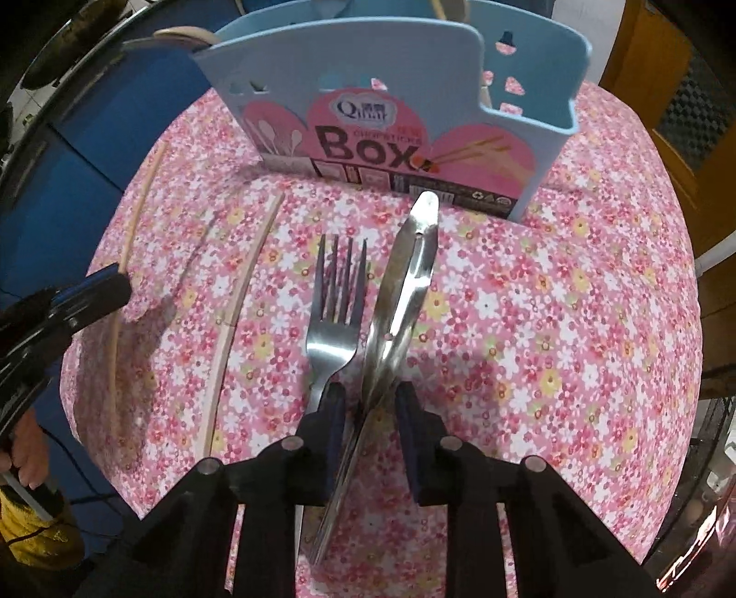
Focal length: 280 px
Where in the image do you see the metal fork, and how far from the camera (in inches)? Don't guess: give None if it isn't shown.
(337, 304), 5.4 inches
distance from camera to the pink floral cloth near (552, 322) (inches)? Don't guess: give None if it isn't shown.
around 4.8 inches
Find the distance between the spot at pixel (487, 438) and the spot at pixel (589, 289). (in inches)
around 3.9 inches
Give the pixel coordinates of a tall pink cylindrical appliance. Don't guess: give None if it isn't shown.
None
